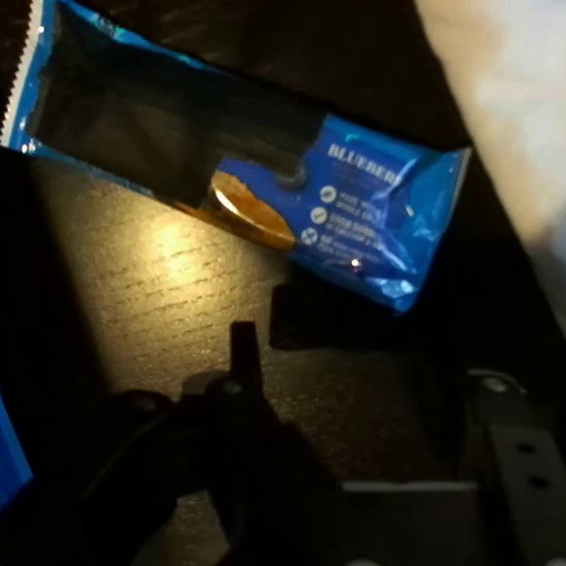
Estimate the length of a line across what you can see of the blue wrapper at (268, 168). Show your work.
Actual size ≈ 13.5 cm
Edges: (17, 74), (443, 234)
Apparent size = √((443 - 17)² + (234 - 74)²) = 455 px
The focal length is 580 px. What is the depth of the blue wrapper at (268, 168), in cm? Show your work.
Depth = focal length × actual size / apparent size = 580 × 13.5 / 455 = 17.2 cm
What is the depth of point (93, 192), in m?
0.19
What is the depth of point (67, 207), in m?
0.20
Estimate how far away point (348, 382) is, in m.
0.19
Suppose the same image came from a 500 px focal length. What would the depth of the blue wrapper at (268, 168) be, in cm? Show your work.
Depth = focal length × actual size / apparent size = 500 × 13.5 / 455 = 14.8 cm
